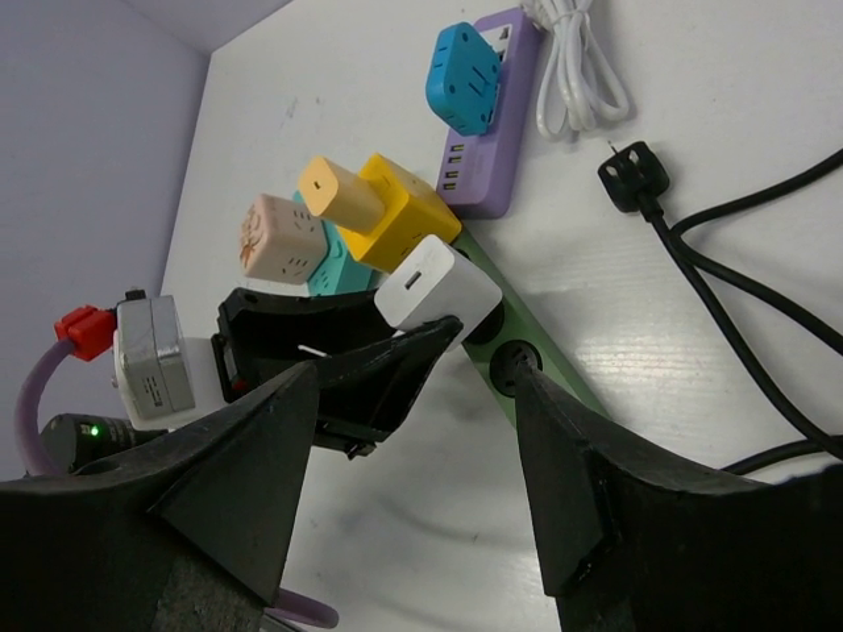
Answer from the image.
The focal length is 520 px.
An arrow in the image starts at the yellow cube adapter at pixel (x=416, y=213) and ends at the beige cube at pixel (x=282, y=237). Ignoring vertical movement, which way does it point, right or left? left
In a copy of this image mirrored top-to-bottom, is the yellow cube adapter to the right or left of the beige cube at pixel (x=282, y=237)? right
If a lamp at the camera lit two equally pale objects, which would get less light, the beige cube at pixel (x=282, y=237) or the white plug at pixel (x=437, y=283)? the beige cube
